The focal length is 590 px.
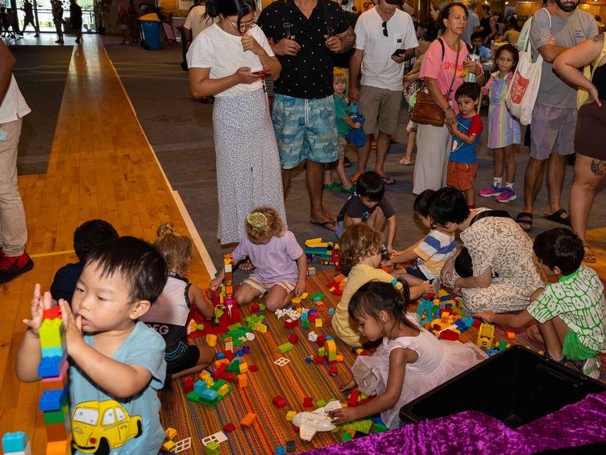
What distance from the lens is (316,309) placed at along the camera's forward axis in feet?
12.9

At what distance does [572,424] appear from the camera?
1.87 meters

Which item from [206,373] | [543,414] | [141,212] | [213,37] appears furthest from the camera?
[141,212]

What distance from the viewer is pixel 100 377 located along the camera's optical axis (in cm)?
163

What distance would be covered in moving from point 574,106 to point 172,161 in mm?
4575

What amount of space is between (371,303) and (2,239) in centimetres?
294

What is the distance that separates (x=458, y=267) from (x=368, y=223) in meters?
0.91

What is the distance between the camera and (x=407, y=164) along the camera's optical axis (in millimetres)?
7175

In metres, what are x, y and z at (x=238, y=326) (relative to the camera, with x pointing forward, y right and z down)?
(3.73, -0.39, 0.61)

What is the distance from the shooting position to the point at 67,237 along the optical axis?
4930 millimetres

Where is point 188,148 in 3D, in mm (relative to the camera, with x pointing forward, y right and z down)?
(7921, -1508, -1060)

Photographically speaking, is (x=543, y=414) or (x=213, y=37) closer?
(x=543, y=414)

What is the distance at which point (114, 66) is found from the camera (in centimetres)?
1655

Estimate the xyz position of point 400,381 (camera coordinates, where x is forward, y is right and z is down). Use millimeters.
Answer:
(2678, 442, 689)

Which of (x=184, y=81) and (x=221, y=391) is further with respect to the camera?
(x=184, y=81)

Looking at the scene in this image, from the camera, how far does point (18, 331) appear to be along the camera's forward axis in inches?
143

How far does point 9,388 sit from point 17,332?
1.88 feet

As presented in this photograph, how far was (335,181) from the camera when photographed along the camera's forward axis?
255 inches

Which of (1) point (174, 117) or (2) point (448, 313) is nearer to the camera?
(2) point (448, 313)

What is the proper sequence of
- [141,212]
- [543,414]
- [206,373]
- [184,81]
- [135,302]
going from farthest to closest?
[184,81] > [141,212] > [206,373] > [543,414] > [135,302]

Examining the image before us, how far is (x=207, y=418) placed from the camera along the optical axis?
9.65ft

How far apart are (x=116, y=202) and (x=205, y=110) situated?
5.27 metres

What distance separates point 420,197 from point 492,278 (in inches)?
29.6
